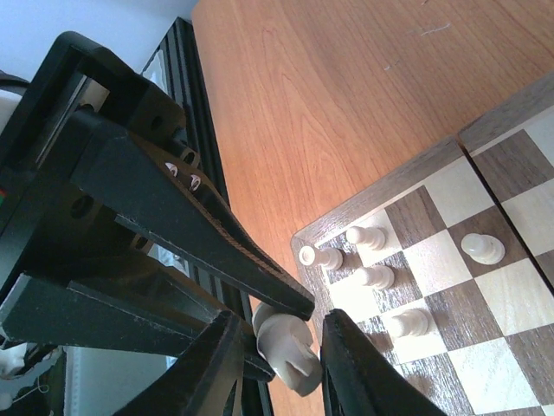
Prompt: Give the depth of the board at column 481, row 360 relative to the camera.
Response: About 17 cm.

